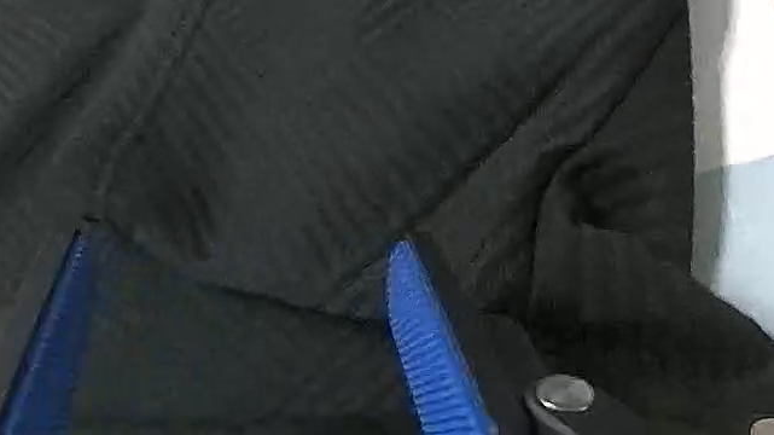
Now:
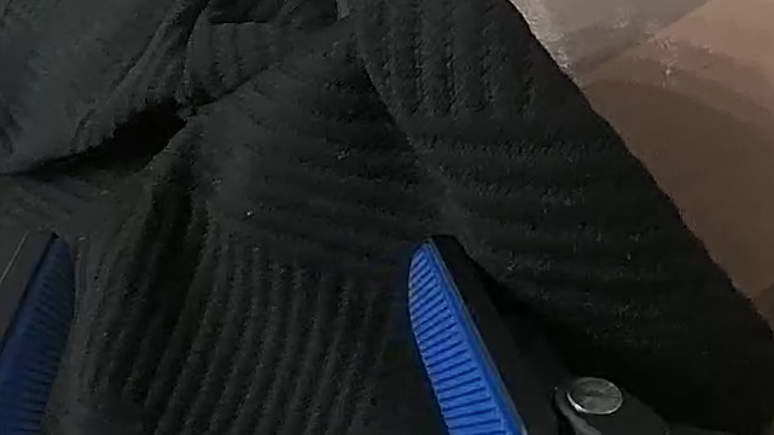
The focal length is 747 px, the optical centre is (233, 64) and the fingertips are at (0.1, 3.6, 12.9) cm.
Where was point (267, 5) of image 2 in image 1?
[621, 194]
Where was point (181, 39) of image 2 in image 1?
[527, 230]
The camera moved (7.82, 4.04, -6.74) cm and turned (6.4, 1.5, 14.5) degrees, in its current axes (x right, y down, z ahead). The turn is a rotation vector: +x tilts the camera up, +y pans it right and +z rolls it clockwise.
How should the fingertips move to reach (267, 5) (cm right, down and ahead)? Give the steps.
Match in image 1: (621, 194)
Lens distortion: too large to triangulate
Estimated depth ≈ 20.3 cm
Right of the camera = (x − centre x) × depth ÷ focal length = (267 − 233) × 20.3 ÷ 747 = 0.9 cm
Down from the camera = (y − centre y) × depth ÷ focal length = (5 − 64) × 20.3 ÷ 747 = -1.6 cm
Offset = (right, down, depth) − fingertips = (0.9, -1.6, 20.3) − (0.1, 3.6, 12.9) = (0.8, -5.2, 7.4) cm
Between the fingers? no
